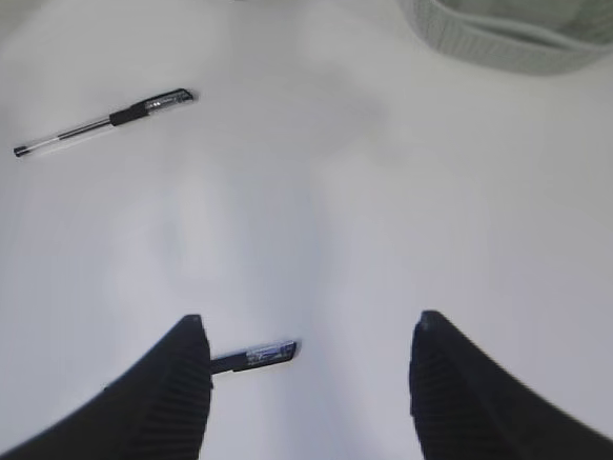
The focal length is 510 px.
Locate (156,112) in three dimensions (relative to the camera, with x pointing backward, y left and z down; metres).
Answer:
(-0.417, 0.121, -0.095)

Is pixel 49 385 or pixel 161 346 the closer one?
pixel 161 346

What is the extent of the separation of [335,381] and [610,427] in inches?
7.71

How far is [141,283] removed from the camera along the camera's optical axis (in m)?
0.408

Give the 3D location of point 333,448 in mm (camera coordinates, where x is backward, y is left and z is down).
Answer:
(-386, -20, 161)

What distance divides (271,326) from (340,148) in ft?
0.483

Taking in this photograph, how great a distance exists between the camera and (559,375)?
37.4cm

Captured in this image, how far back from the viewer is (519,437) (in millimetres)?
70

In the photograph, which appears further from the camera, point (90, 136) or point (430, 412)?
point (90, 136)

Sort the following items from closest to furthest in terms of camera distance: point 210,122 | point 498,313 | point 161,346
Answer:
point 161,346
point 498,313
point 210,122

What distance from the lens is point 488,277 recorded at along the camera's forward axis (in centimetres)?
38.4

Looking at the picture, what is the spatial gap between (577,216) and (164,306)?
1.046 ft

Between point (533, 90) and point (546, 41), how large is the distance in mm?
80

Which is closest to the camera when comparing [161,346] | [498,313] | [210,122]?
[161,346]

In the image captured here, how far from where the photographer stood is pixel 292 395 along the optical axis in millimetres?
391

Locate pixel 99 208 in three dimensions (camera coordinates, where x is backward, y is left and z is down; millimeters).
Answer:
(-416, 166, -17)

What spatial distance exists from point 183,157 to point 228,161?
0.037m

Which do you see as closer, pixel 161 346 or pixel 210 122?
pixel 161 346

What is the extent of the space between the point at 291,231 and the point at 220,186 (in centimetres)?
6.7

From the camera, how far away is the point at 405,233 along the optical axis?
392 millimetres

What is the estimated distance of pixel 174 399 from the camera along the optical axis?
0.302 feet

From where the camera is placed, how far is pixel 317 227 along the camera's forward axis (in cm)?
39.8

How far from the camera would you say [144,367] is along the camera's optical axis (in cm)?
9.2
